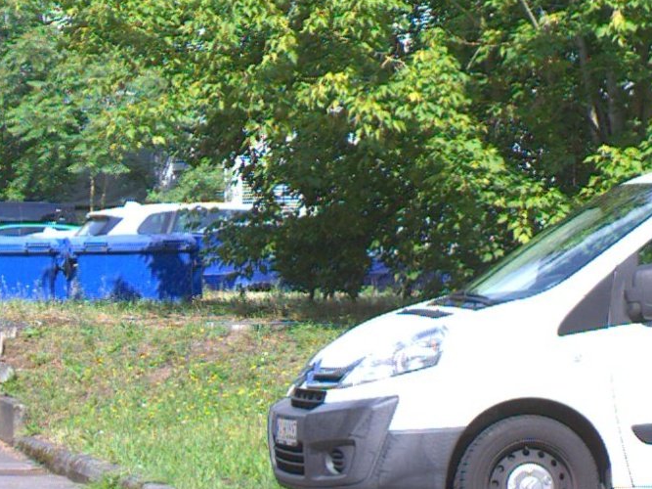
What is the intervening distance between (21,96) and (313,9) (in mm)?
49725

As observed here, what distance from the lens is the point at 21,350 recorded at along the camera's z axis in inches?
991

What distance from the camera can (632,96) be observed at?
2668cm

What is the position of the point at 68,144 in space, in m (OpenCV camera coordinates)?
(-5.69, -2.20, 73.98)

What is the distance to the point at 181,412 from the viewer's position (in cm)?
2279

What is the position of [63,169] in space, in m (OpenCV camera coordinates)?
(-5.77, -1.62, 73.35)

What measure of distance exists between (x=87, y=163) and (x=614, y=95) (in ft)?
168

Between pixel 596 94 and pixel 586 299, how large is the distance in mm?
9394

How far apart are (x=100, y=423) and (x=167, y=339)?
1.89m

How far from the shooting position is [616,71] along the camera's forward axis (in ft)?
81.7

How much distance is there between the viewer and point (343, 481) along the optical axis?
16.0 meters

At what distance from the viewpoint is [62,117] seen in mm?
71259

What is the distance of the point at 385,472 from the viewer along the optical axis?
1585 centimetres

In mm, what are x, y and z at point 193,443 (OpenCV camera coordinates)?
(-811, 1207, 20514)

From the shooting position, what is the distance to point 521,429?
1580 centimetres

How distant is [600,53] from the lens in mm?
26641
